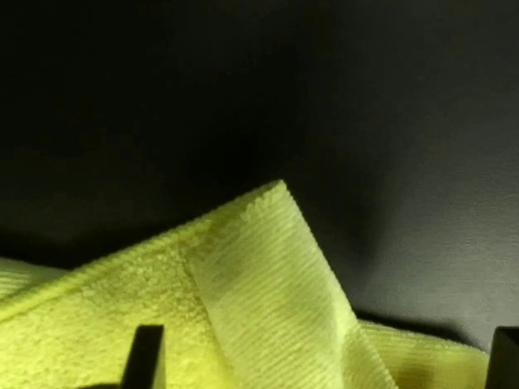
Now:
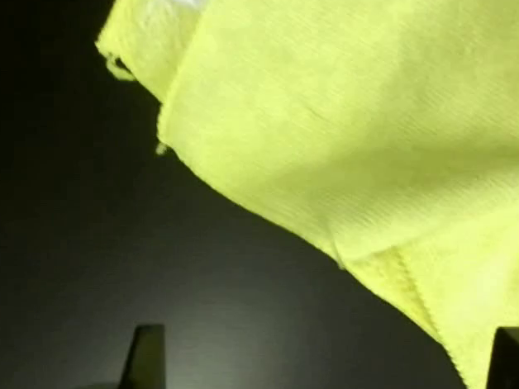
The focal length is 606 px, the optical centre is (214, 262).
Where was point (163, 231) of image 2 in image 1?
out of view
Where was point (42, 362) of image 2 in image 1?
out of view
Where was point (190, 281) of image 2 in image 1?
out of view
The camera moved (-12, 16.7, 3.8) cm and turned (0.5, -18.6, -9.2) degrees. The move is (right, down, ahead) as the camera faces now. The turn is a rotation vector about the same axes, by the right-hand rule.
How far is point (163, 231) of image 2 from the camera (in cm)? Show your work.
Same point in image 1: out of view, so can't triangulate
Estimated depth ~ 26.0 cm
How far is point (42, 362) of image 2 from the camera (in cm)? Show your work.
Same point in image 1: out of view, so can't triangulate
Estimated depth ~ 27.1 cm
